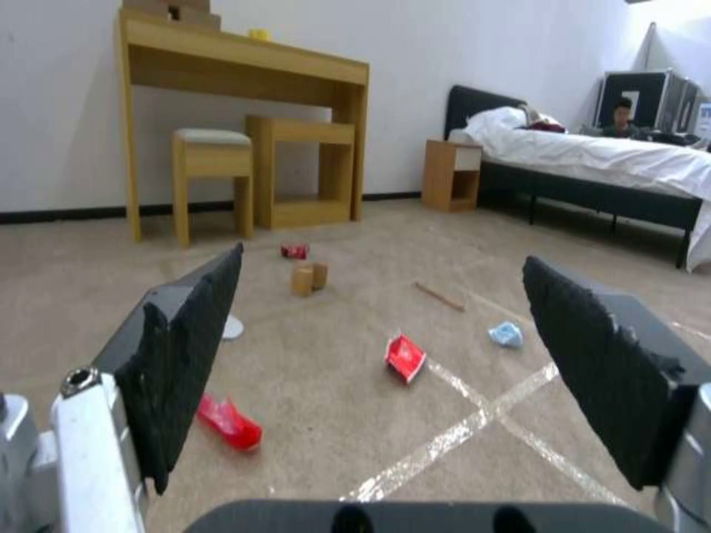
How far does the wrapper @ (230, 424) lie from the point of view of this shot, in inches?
around 29.2 inches

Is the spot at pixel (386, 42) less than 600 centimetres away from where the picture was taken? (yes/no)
yes

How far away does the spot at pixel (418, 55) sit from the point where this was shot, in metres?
around 3.101 metres

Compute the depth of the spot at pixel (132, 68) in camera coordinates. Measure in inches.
around 74.2 inches

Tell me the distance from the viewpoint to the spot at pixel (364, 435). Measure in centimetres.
around 81.0 centimetres

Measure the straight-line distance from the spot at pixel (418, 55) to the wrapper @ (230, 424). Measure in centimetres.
around 295.8 centimetres

